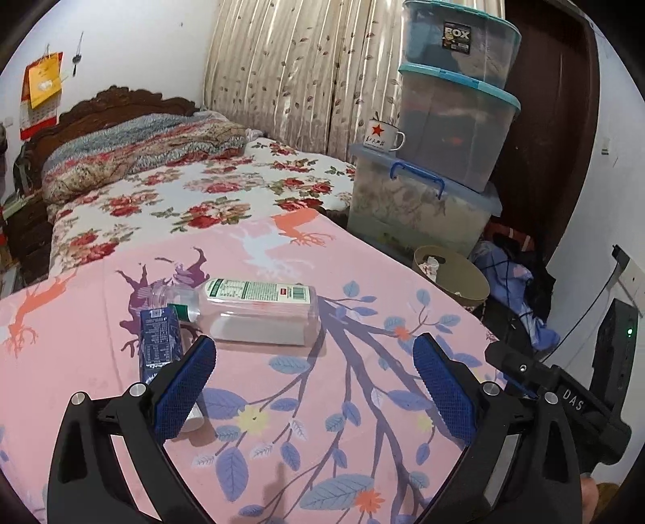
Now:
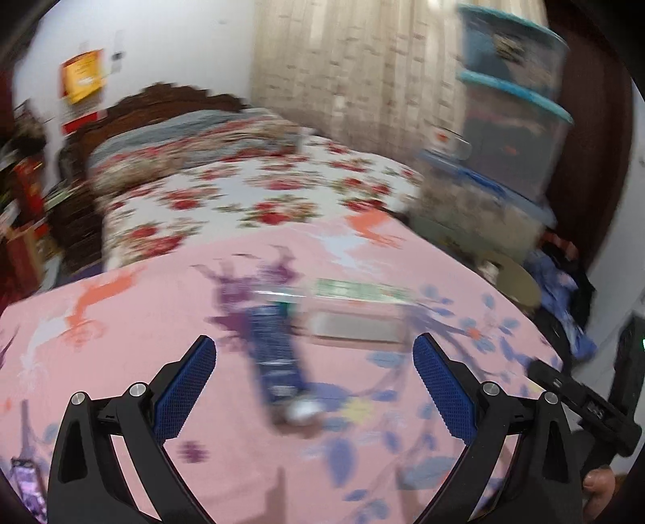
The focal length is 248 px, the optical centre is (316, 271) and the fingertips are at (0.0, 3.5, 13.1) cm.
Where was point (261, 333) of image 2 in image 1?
[151, 335]
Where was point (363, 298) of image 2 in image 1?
[261, 298]
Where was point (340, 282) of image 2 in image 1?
[236, 282]
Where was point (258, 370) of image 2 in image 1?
[143, 373]
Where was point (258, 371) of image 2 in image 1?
[143, 374]
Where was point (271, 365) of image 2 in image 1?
[154, 368]
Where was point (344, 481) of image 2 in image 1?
[236, 495]
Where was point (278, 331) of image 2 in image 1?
[170, 334]
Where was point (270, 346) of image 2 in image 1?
[156, 349]
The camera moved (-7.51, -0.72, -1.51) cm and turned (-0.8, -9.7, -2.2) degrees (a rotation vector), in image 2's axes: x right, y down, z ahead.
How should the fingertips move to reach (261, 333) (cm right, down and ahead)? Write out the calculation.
Same point in image 1: (151, 335)
Lens distortion: too large to triangulate
Depth by eye ≈ 23.9 cm
Right of the camera ≈ -5.4 cm
Down from the camera ≈ 6.2 cm
From the fingertips = (right, down, depth) − fingertips = (-5.4, 6.2, 23.9) − (0.0, 3.5, 13.1) = (-5.4, 2.7, 10.8) cm
Would the fingertips close on that exact spot? no
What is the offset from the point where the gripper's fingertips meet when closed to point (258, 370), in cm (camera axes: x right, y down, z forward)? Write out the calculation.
Same point in image 1: (143, 373)
Lens distortion: too large to triangulate
Depth by eye ≈ 20.7 cm
Right of the camera ≈ -5.2 cm
Down from the camera ≈ 9.0 cm
From the fingertips = (right, down, depth) − fingertips = (-5.2, 9.0, 20.7) − (0.0, 3.5, 13.1) = (-5.2, 5.5, 7.6) cm
Would the fingertips close on that exact spot? no
